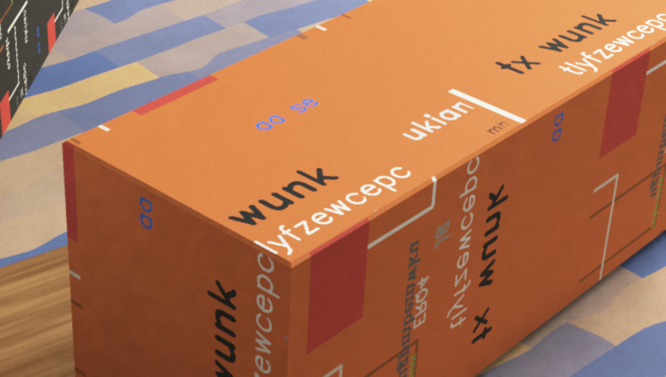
Please report the distance between the lens and the point at (137,140). Report lengths in metres. Use a full sentence.
In camera coordinates, the point at (137,140) has a depth of 0.356m.
Give the depth of the point at (356,149) relative to the camera. Report lengths in metres. Use a full sentence.
Looking through the camera, the point at (356,149) is about 0.357m away.
So how far away from us is the point at (517,301) in this picture (metres)? Tell me briefly.
The depth of the point at (517,301) is 0.407m.
Compare the depth of the point at (277,248) and the point at (64,275); which is closer to the camera? Use a full sentence.
From the camera's viewpoint, the closer of the point at (277,248) and the point at (64,275) is the point at (277,248).
Estimate the distance between the camera and the point at (477,151). Report lengths in metres. Tell me briefly.
The camera is separated from the point at (477,151) by 0.359m.
I want to know how far the point at (137,140) is from the point at (356,149). Report lengths in metres. Use a full sentence.
The 3D distance between the point at (137,140) and the point at (356,149) comes to 0.051m.
How far into the scene is the point at (298,362), counting from the camera (metres)? Use a full sentence.
As far as I can tell, the point at (298,362) is 0.333m from the camera.
